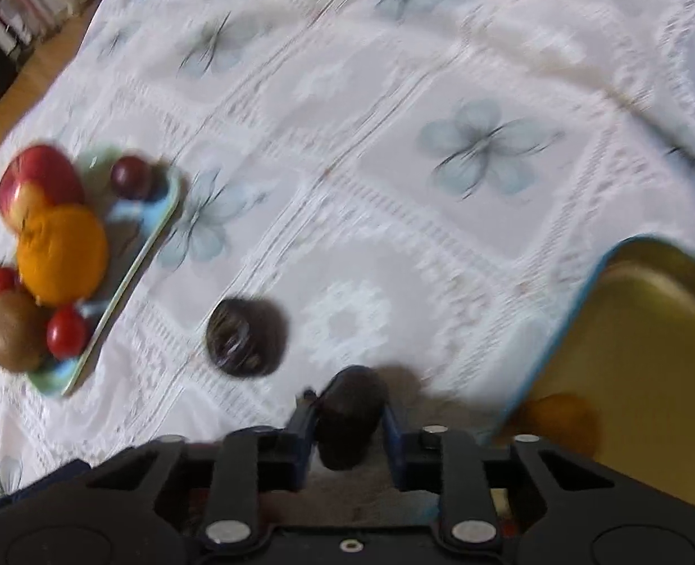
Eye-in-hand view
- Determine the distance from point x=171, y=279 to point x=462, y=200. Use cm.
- 17.8 cm
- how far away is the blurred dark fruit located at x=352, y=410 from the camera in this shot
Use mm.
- 127 mm
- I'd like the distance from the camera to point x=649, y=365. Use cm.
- 16.9 cm
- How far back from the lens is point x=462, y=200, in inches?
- 8.6 in
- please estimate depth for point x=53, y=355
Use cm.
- 24.5 cm
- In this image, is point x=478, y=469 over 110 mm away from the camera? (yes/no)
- no
